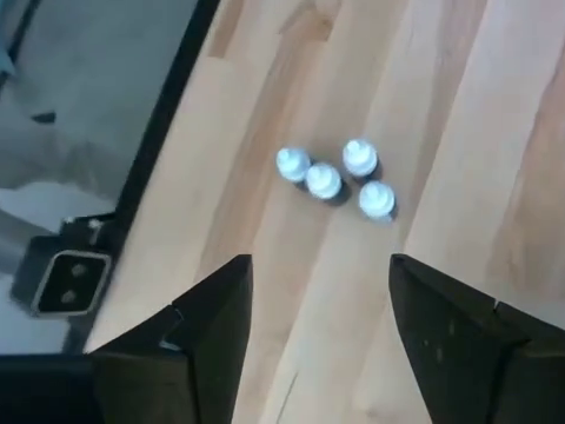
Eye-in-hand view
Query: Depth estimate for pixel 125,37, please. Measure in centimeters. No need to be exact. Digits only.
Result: 147
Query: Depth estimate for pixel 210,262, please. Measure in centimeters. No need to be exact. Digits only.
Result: 26
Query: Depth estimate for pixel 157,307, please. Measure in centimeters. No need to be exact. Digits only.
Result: 27
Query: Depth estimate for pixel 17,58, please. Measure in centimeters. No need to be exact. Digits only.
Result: 167
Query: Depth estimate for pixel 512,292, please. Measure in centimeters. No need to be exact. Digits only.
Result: 19
